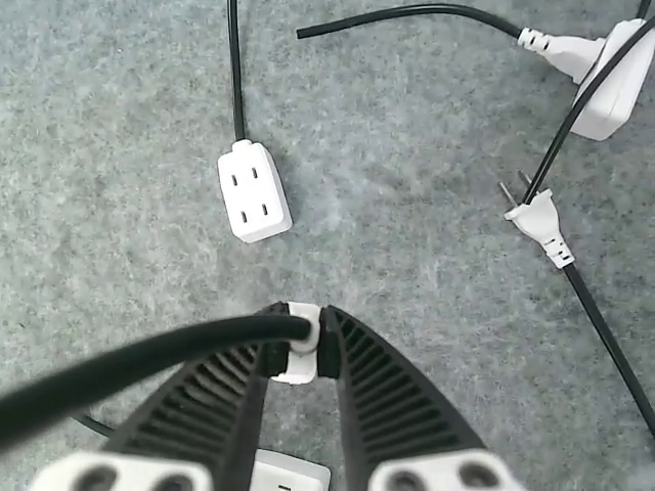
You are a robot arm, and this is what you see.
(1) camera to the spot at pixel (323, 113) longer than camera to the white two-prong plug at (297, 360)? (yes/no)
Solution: yes
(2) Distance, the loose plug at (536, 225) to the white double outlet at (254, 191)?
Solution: Around 14.7 centimeters.
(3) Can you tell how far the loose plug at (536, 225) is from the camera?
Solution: Maybe 23.5 centimeters.
